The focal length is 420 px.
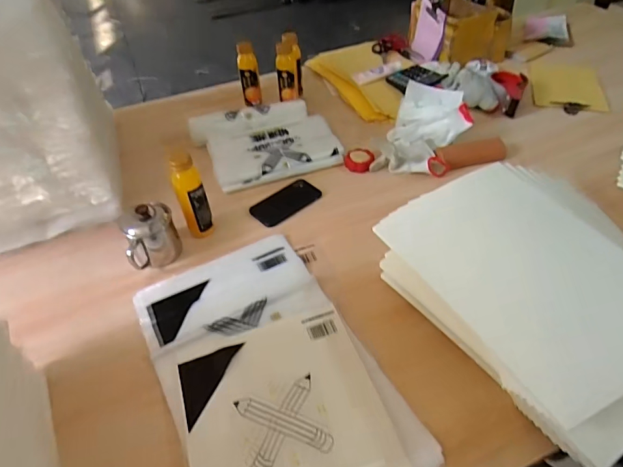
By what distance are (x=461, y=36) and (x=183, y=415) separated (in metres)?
1.128

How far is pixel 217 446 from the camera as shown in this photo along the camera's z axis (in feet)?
1.738

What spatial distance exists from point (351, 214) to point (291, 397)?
0.385 metres

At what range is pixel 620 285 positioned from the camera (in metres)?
0.544

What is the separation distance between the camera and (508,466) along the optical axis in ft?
1.643

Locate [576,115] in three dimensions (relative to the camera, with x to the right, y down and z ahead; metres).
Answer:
(0.653, -0.291, 1.026)

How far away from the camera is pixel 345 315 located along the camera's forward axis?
0.695 metres

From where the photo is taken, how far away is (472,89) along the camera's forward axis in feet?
3.382

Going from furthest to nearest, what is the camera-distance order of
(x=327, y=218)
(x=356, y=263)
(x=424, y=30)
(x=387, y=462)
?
(x=424, y=30), (x=327, y=218), (x=356, y=263), (x=387, y=462)

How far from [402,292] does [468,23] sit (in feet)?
2.786

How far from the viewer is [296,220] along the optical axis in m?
0.839

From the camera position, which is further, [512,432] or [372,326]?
[372,326]

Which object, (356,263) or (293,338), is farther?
(356,263)

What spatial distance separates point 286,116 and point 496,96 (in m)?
0.529

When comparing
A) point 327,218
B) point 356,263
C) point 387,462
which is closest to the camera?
point 387,462

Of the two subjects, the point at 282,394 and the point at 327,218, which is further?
the point at 327,218

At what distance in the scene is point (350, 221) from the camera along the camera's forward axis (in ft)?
2.680

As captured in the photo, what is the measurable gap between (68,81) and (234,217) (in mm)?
358

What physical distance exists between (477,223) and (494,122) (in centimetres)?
54.5

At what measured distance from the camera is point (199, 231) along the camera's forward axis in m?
0.797

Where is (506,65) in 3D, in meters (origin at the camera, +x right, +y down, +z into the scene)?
(0.553, -0.477, 1.179)

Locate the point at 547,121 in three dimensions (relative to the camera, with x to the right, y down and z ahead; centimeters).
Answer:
(56.7, -27.0, 100.1)

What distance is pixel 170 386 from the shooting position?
0.597 meters
